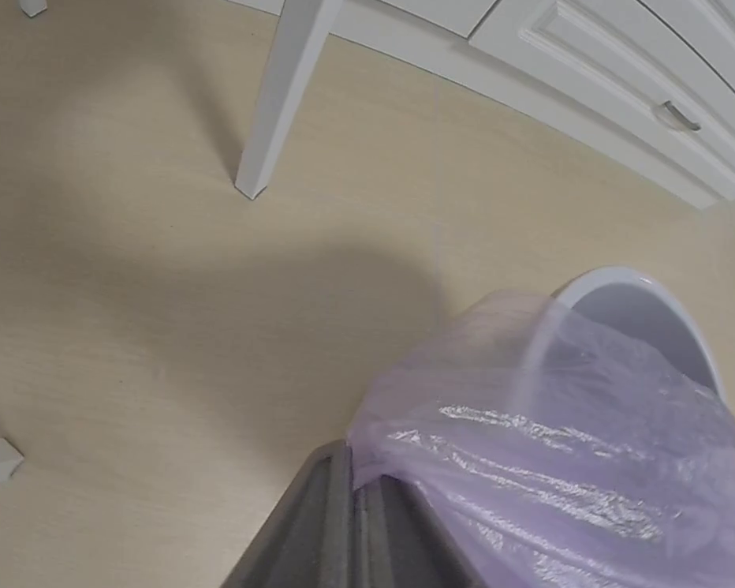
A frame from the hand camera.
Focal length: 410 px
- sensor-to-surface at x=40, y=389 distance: 276 mm
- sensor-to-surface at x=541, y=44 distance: 470 mm
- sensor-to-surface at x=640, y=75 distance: 487 mm
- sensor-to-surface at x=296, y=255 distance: 399 mm
